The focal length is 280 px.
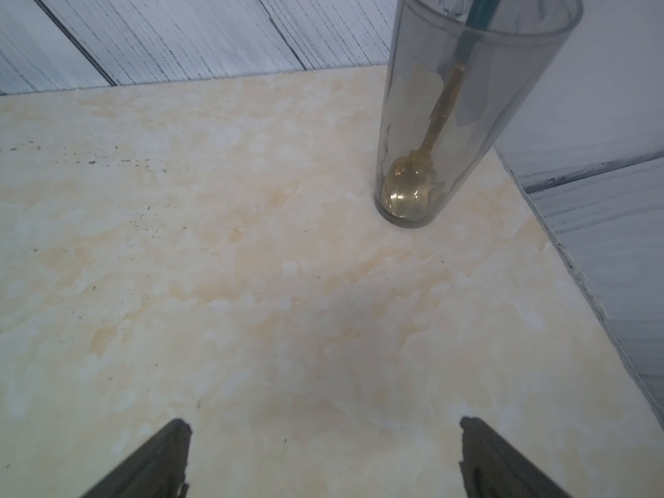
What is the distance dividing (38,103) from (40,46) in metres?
0.052

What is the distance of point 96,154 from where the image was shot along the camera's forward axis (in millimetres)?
263

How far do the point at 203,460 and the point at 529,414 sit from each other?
200mm

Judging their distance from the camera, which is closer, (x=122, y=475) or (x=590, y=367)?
(x=122, y=475)

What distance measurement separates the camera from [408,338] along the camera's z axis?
193mm

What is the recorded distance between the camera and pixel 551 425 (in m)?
0.172

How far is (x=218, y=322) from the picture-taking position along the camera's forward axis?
0.192m

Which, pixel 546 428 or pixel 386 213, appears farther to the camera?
pixel 386 213

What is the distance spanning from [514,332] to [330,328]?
13.2 cm

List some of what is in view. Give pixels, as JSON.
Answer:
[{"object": "glass tumbler", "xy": [465, 108]}]

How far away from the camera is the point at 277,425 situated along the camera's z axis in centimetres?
16.4

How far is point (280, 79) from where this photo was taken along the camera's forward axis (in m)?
0.330

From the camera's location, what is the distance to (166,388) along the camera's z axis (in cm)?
17.1

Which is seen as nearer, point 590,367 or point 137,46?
point 590,367

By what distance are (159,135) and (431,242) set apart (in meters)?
0.276

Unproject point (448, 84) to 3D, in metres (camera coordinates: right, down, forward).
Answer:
(0.057, -0.075, 0.141)

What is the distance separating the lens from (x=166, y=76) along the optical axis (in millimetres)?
327

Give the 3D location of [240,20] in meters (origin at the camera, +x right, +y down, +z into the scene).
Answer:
(-0.099, -0.226, 0.306)
